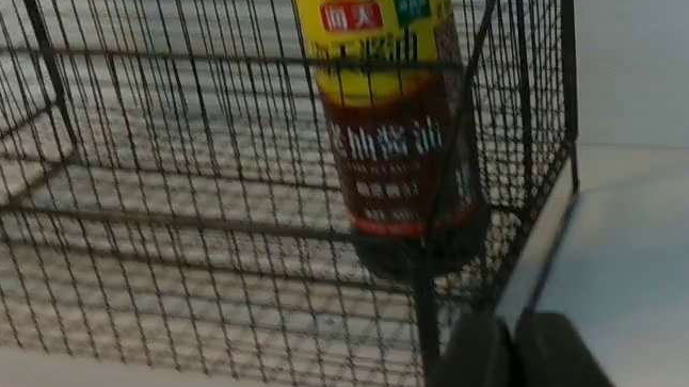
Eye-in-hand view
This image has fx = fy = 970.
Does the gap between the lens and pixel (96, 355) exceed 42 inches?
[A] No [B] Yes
A
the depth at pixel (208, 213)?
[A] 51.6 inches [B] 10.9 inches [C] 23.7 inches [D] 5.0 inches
C
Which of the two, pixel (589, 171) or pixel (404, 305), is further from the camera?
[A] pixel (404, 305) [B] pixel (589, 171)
B
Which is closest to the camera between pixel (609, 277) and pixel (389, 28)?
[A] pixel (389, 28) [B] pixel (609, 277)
A
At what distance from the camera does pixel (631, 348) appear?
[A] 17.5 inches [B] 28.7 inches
A
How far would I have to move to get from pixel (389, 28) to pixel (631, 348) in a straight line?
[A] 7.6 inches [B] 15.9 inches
A
